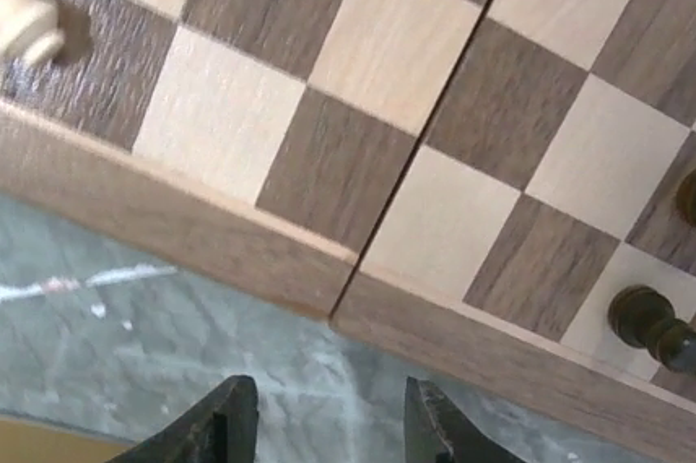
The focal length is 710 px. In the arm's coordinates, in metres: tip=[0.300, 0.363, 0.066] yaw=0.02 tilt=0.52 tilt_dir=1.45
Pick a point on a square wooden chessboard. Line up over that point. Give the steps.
Square wooden chessboard: pixel (386, 112)
Going straight down, the gripper lands at: (325, 331)
Error right in the image ≈ 0.015 m
Error up in the image ≈ 0.054 m
Image right, in the arm's axes = (cos(yaw), sin(yaw)) = (cos(0.02), sin(0.02)) = (1.000, 0.020)
Image up, in the arm's axes = (-sin(yaw), cos(yaw)) = (-0.020, 1.000)
Move = error right × image right + error up × image up = 0.015 × (1.000, 0.020) + 0.054 × (-0.020, 1.000) = (0.014, 0.054) m
Goal = tip + move = (0.300, 0.363) + (0.014, 0.054) = (0.314, 0.417) m
Distance to move = √(0.014² + 0.054²) = 0.056 m
Lined up already (within 0.02 m)? 0.056 ≥ 0.02, so no
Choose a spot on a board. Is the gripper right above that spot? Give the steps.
Board: pixel (648, 2)
Going straight down, the gripper lands at: (325, 331)
Error right in the image ≈ 0.074 m
Error up in the image ≈ 0.077 m
Image right, in the arm's axes = (cos(yaw), sin(yaw)) = (cos(0.02), sin(0.02)) = (1.000, 0.020)
Image up, in the arm's axes = (-sin(yaw), cos(yaw)) = (-0.020, 1.000)
Move = error right × image right + error up × image up = 0.074 × (1.000, 0.020) + 0.077 × (-0.020, 1.000) = (0.072, 0.078) m
Goal = tip + move = (0.300, 0.363) + (0.072, 0.078) = (0.372, 0.441) m
Distance to move = √(0.072² + 0.078²) = 0.106 m
Lined up (within 0.02 m)? 0.106 ≥ 0.02, so no
